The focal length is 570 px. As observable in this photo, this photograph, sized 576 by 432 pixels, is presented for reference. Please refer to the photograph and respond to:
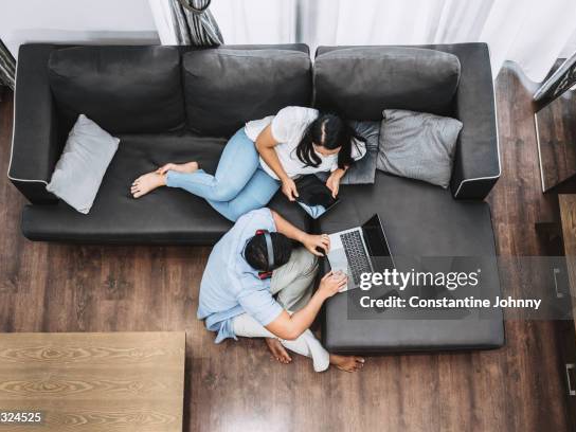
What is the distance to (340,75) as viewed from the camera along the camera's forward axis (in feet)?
8.12

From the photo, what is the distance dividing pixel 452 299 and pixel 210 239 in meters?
1.13

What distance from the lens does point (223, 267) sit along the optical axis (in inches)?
91.4

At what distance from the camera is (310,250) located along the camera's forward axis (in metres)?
2.54

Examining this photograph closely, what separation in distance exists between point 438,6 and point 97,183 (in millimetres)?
1816

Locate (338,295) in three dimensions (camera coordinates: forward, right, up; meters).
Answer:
(2.51, 0.22, -0.35)

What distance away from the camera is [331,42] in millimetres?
2947

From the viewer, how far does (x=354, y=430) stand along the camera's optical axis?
2.70 metres

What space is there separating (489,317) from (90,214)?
182cm

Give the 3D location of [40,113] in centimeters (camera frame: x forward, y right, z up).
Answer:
(253, -110, 45)

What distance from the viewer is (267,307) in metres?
2.31

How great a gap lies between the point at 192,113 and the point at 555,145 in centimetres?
197

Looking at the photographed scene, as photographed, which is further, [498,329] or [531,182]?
[531,182]

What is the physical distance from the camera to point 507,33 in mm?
2820

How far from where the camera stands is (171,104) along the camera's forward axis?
2.62 m

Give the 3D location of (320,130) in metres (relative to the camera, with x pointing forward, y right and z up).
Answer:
(2.23, 0.13, 0.33)

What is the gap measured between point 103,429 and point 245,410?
0.71 metres

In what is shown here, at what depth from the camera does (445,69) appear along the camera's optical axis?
2462 mm

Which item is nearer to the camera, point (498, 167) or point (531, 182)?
point (498, 167)

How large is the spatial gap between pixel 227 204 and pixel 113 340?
758 mm
